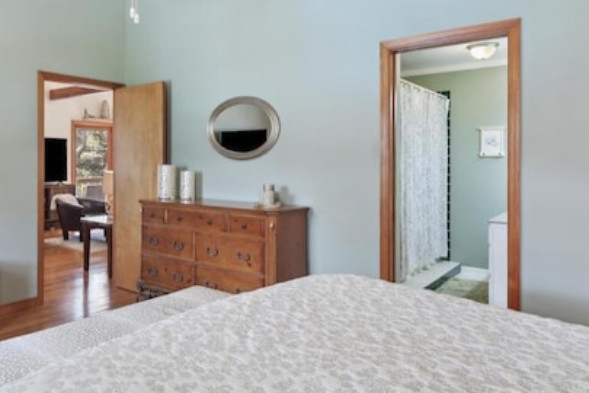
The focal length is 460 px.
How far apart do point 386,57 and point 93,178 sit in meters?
7.35

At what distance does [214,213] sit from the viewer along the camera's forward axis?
11.1 feet

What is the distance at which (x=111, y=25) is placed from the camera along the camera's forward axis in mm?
4371

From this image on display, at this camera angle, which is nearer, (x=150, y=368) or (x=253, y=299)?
(x=150, y=368)

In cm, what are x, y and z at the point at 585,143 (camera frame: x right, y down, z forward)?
(148, -28, 244)

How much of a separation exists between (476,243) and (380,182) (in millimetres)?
2879

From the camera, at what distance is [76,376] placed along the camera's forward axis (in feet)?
3.54

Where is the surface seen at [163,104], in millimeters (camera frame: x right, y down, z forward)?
(-1221, -862, 4173)

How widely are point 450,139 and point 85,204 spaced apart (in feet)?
17.6

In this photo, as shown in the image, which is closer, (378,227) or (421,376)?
(421,376)

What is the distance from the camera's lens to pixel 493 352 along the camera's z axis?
52.9 inches

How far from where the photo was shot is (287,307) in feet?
5.45

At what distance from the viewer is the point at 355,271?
3.27 meters

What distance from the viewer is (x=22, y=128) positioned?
375cm

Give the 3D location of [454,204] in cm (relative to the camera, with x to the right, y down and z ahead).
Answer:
(188, 8, 560)

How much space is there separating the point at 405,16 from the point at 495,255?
6.14 feet

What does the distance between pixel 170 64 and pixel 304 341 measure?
3.54 meters

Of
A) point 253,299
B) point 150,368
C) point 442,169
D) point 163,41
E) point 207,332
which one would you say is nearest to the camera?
point 150,368

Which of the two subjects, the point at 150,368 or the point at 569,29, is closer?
the point at 150,368

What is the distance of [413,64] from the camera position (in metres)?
5.38

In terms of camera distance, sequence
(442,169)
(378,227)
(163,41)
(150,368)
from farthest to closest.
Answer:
(442,169)
(163,41)
(378,227)
(150,368)

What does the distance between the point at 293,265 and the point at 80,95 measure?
22.0 feet

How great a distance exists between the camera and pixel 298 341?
1.37m
